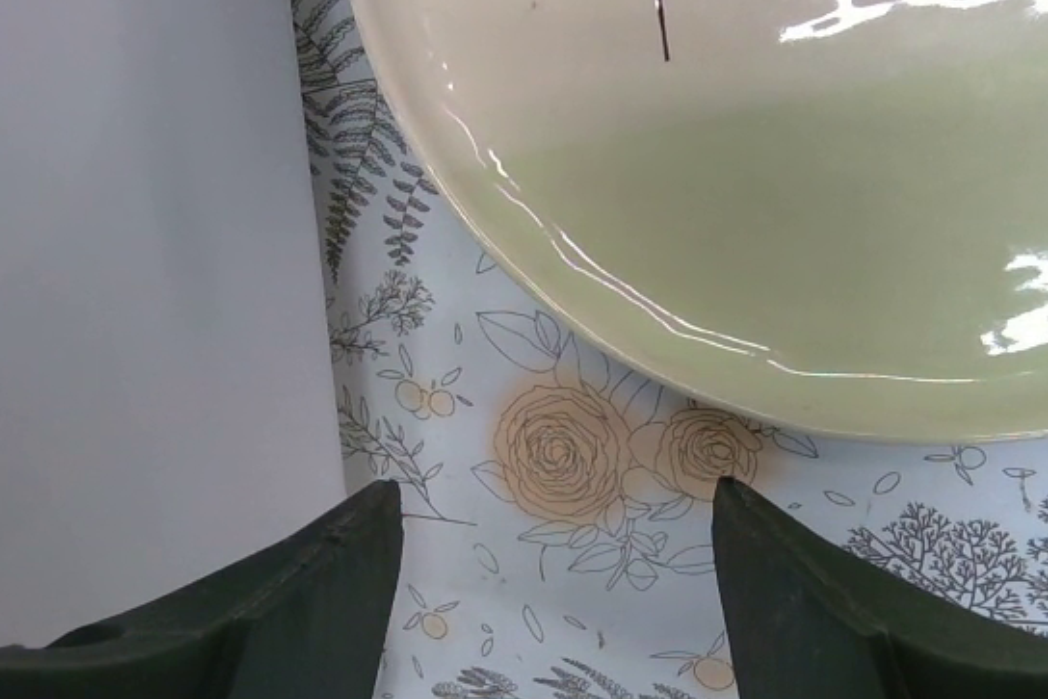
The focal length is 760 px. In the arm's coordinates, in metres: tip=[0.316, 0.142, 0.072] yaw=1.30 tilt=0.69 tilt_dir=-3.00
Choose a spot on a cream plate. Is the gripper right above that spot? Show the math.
Cream plate: at (846, 181)
Going straight down, the gripper lands at: (628, 420)
Offset right in the picture ≈ 0.049 m
Offset up in the picture ≈ 0.060 m
Picture right, in the arm's axes = (cos(yaw), sin(yaw)) = (cos(1.30), sin(1.30)) = (0.267, 0.964)
Picture up, in the arm's axes = (-sin(yaw), cos(yaw)) = (-0.964, 0.267)
Move = offset right * picture right + offset up * picture up = 0.049 * (0.267, 0.964) + 0.060 * (-0.964, 0.267) = (-0.045, 0.063) m
Goal = tip + move = (0.316, 0.142) + (-0.045, 0.063) = (0.271, 0.205) m
Length of the move = sqrt((-0.045)^2 + 0.063^2) = 0.077 m
Lined up (within 0.02 m)? 0.077 >= 0.02, so no
